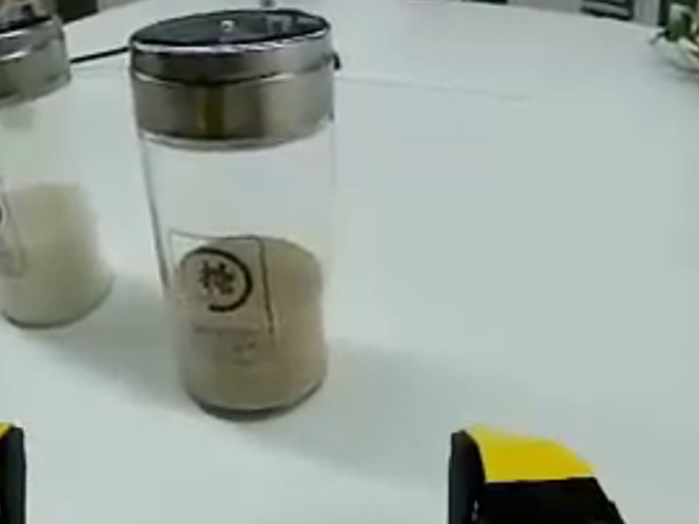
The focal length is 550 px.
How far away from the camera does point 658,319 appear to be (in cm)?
22.4

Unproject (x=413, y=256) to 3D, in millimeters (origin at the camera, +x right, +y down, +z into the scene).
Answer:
(31, -2, 263)

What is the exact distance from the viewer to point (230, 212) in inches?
5.31

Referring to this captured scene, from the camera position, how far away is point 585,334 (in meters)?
0.22

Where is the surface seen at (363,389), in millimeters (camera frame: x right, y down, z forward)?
(6, 45, 192)

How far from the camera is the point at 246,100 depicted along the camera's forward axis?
119 mm

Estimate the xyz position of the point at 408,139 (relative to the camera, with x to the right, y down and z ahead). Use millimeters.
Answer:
(43, -85, 383)

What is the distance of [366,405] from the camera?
0.611 feet

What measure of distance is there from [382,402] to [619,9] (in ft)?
13.81

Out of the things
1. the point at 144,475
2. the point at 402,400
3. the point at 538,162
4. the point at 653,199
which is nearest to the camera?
the point at 144,475

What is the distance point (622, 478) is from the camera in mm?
158

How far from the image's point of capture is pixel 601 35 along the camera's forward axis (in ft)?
2.56

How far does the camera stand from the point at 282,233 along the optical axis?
143 millimetres

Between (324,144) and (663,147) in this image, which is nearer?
(324,144)

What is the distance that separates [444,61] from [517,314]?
41.9cm

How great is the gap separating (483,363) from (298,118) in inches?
4.86

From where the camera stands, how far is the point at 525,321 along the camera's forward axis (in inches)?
8.82

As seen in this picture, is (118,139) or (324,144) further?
(118,139)

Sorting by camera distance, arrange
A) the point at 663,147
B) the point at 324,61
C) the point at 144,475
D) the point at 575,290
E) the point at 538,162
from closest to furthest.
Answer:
the point at 324,61 < the point at 144,475 < the point at 575,290 < the point at 538,162 < the point at 663,147

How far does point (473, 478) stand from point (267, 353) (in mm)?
80

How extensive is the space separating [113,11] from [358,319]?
37.28 inches

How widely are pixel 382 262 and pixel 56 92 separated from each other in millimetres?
160

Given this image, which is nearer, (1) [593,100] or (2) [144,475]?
(2) [144,475]
